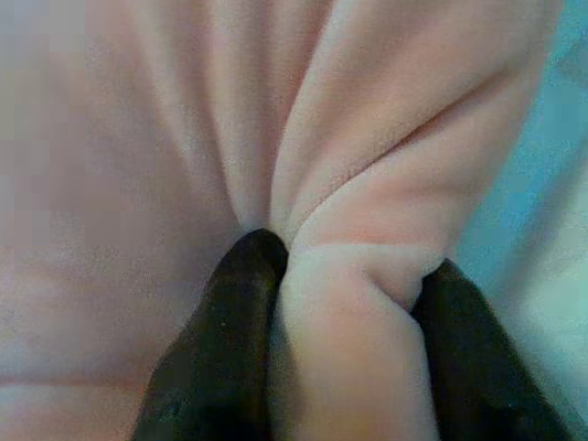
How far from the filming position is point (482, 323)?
0.07 meters

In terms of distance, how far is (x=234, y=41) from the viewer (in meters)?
0.08

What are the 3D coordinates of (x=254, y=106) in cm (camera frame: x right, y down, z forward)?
(-0.7, -2.1, 8.2)

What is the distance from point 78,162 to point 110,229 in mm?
14

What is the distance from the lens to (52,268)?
0.08 meters

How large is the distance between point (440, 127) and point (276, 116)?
29 mm

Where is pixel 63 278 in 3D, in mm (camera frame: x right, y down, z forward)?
(-42, 11, 82)

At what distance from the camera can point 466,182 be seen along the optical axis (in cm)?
7.7

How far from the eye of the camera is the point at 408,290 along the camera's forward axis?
74 mm

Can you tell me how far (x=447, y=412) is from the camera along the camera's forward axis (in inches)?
2.44

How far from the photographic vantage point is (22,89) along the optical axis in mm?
78

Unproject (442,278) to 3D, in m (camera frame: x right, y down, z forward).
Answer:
(0.025, 0.010, 0.074)

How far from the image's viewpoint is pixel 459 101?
7.5 cm

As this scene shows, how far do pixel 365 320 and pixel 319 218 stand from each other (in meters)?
0.02

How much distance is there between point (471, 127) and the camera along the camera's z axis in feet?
0.25

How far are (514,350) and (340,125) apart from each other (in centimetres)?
4.4

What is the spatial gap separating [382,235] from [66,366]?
0.06 m

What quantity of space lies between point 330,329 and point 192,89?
0.05 m
